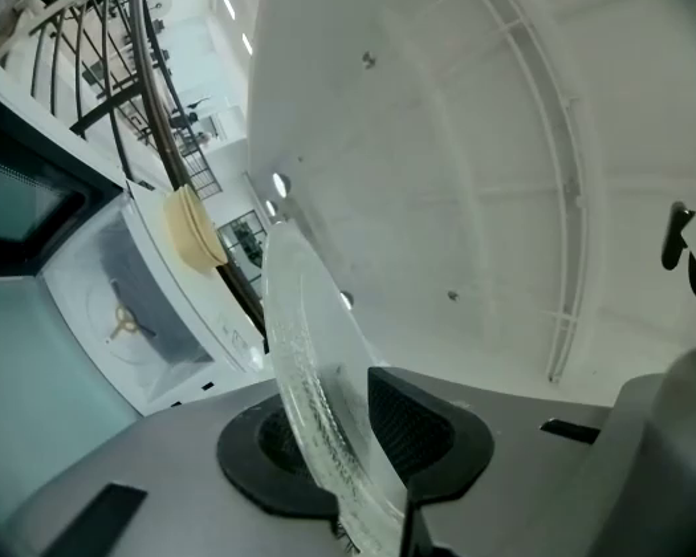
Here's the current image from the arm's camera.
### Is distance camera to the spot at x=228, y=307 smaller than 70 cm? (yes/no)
Yes

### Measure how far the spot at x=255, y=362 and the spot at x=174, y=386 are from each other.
Roughly 16.9 cm

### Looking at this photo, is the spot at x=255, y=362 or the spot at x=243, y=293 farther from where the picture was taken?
The spot at x=243, y=293

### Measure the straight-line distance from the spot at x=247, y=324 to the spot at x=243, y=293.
Roughly 35.8 cm

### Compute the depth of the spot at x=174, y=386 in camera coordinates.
Roughly 26.7 cm

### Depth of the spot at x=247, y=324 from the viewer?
Roughly 51.5 cm

